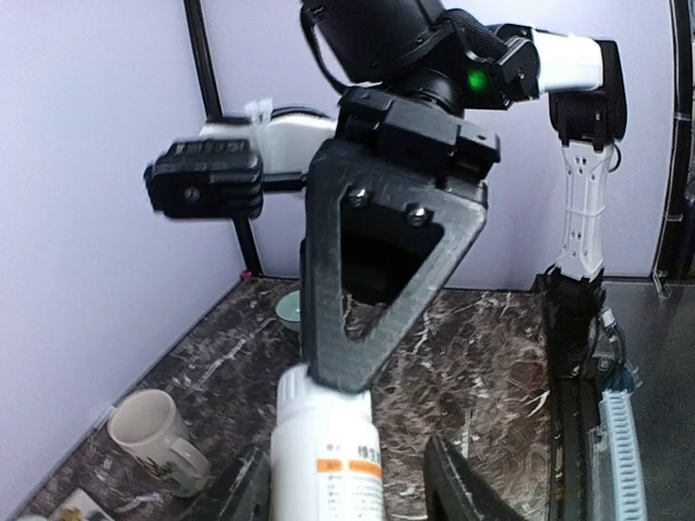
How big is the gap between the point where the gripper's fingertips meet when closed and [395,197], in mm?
85

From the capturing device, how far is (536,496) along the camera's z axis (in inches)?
13.17

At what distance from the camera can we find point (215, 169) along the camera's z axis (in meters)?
0.15

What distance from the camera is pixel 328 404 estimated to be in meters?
0.10

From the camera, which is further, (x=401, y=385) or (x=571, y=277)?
(x=401, y=385)

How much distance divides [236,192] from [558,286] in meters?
0.50

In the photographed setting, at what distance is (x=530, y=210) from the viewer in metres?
0.68

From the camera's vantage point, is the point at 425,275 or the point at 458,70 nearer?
the point at 425,275

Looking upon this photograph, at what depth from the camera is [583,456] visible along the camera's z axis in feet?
1.17

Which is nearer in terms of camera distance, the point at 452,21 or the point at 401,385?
the point at 452,21

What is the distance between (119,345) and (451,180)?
708mm

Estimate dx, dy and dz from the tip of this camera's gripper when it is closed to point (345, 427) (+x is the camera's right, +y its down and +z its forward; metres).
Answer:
(0.000, -0.009, 0.002)

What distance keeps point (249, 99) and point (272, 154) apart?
745 mm

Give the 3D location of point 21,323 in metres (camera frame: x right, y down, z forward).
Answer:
(-0.508, 0.099, 0.440)

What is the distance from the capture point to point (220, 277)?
0.91m

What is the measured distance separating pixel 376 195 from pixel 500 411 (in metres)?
0.46

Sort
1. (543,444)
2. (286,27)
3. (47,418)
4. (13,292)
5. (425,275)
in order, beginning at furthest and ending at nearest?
(286,27)
(47,418)
(13,292)
(543,444)
(425,275)

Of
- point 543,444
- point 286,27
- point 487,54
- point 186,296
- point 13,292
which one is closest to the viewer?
point 487,54

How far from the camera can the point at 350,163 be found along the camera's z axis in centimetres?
12.9

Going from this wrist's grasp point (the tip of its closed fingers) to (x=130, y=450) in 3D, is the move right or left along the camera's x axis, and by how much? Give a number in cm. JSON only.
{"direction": "left", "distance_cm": 24.0}

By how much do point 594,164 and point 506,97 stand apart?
10.65 inches

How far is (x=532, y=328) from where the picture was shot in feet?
1.96

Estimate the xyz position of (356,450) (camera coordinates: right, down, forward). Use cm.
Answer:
(0.5, 5.0, 9.1)

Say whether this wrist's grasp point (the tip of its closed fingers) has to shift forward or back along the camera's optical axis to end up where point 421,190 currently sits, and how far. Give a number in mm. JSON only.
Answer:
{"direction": "forward", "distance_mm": 34}

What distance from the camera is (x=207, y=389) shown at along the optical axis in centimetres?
60.2

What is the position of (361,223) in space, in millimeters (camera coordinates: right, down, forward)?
(8, -14, 132)

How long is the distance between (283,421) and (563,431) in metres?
0.47
